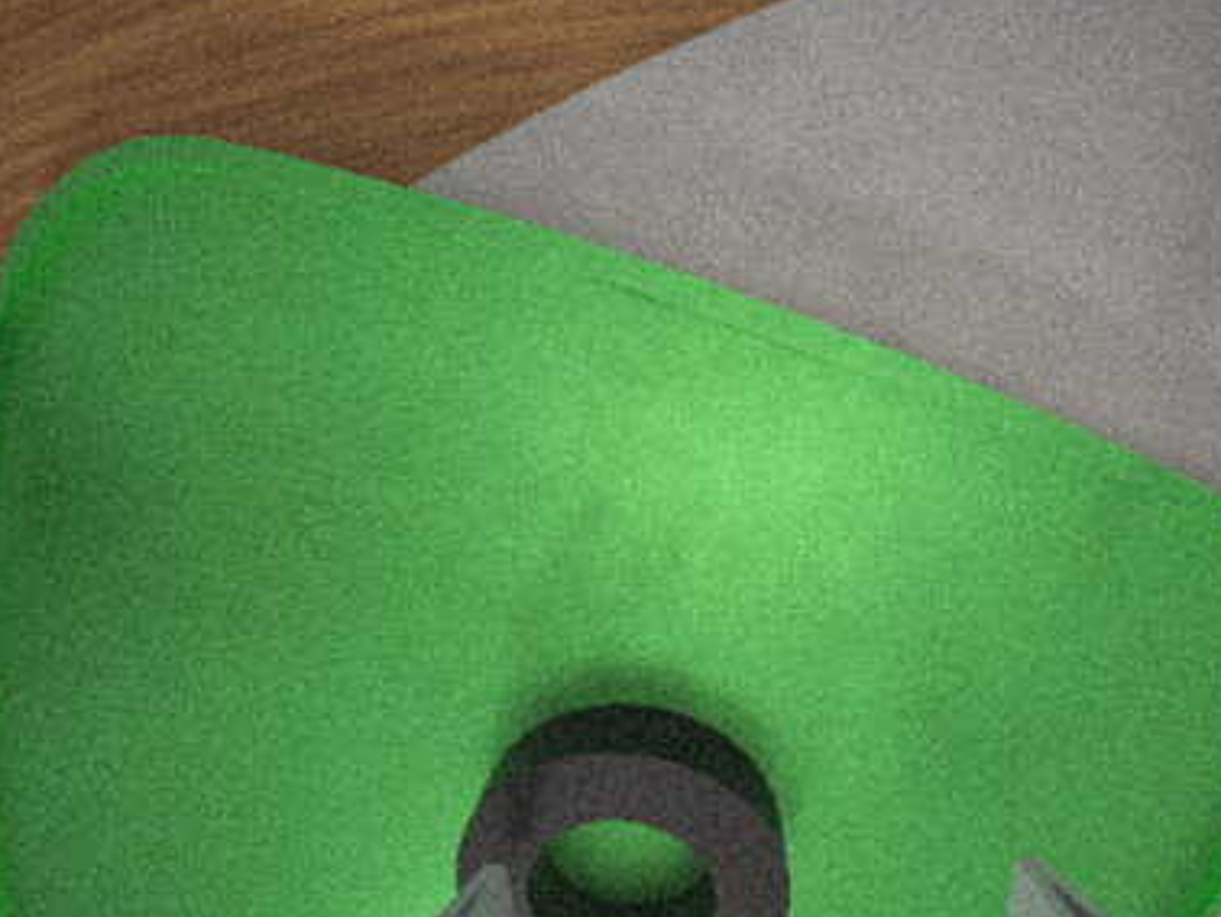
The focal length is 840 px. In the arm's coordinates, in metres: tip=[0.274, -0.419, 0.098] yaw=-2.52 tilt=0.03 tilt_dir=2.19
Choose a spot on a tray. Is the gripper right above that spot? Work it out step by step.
Tray: at (519, 536)
Going straight down, the gripper lands at: (763, 877)
Error right in the image ≈ -0.040 m
Error up in the image ≈ 0.054 m
Image right, in the arm's axes = (cos(yaw), sin(yaw)) = (cos(-2.52), sin(-2.52)) = (-0.813, -0.582)
Image up, in the arm's axes = (-sin(yaw), cos(yaw)) = (0.582, -0.813)
Move = error right × image right + error up × image up = -0.040 × (-0.813, -0.582) + 0.054 × (0.582, -0.813) = (0.064, -0.021) m
New position = tip + move = (0.274, -0.419) + (0.064, -0.021) = (0.338, -0.440) m
Distance to move = √(0.064² + (-0.021)²) = 0.067 m
Lined up (within 0.02 m)? 0.067 ≥ 0.02, so no
